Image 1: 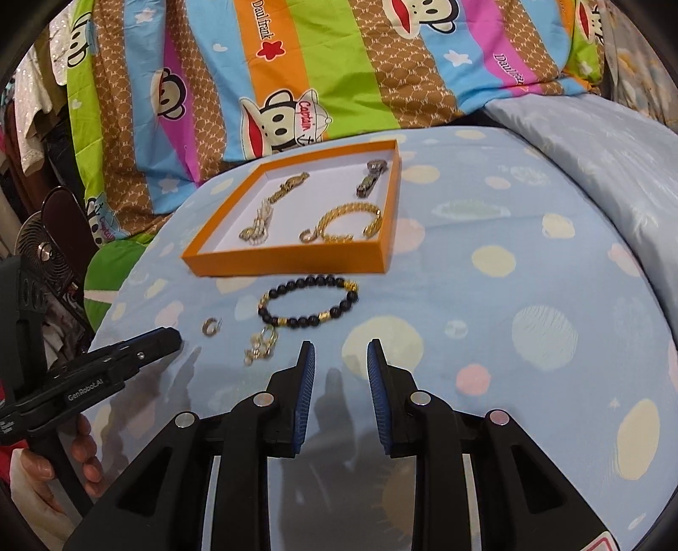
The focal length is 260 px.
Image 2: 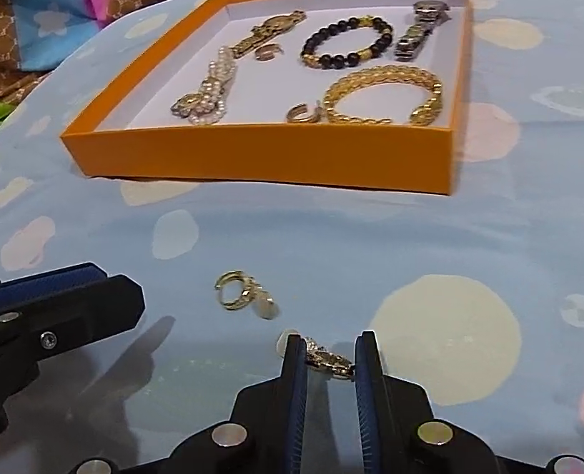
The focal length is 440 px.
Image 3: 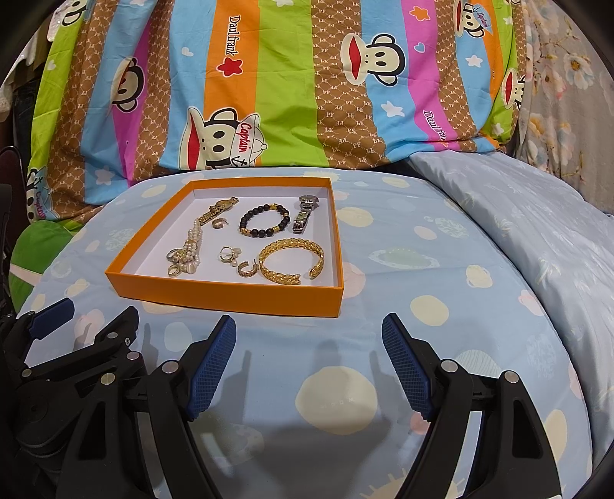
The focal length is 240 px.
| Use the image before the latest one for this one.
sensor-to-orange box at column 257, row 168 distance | 189 mm |
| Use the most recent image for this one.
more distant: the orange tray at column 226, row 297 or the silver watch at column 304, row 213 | the silver watch |
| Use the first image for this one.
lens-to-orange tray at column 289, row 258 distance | 202 mm |
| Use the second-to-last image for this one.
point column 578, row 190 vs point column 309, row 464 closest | point column 309, row 464 |
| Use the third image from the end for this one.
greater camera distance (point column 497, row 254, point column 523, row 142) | point column 523, row 142 |
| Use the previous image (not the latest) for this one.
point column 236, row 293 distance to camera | 161 mm |
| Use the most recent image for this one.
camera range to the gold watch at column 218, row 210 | 289 mm |
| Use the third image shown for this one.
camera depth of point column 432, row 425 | 47 mm |
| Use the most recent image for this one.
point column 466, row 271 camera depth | 211 mm |
